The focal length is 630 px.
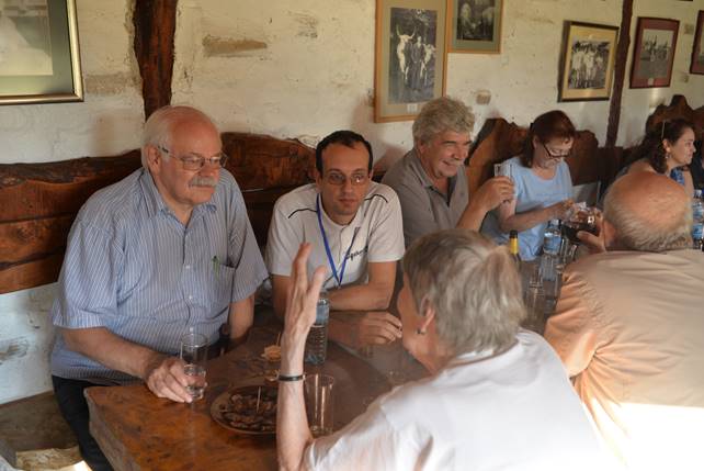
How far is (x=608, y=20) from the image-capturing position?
479 centimetres

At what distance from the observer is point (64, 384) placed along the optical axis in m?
2.20

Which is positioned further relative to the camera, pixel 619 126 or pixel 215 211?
pixel 619 126

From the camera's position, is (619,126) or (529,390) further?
(619,126)

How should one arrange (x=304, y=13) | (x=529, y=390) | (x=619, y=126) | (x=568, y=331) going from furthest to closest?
(x=619, y=126), (x=304, y=13), (x=568, y=331), (x=529, y=390)

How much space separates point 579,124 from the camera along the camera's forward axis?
485 centimetres

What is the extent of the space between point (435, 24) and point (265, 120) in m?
1.28

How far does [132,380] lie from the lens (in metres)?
2.17

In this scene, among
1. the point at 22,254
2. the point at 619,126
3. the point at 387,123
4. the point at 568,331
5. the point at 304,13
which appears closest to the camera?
the point at 568,331

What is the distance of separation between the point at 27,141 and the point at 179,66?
0.67 m

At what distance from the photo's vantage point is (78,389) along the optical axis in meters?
2.19

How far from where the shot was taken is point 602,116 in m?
5.04

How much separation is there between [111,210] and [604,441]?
1.72 meters

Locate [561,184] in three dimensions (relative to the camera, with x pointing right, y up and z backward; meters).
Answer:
(1.28, 0.31, -3.83)

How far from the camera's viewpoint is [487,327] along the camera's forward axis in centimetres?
127

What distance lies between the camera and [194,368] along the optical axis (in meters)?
1.71

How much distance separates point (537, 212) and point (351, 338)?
183cm

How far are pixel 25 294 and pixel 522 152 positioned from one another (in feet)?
9.09

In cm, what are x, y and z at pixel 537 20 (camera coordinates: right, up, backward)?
(125, 145, -425)

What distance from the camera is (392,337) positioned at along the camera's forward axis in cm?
196

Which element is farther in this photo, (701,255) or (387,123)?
(387,123)

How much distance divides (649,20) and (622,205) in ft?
13.2

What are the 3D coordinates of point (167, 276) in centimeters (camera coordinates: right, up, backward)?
(-65, -14, -221)
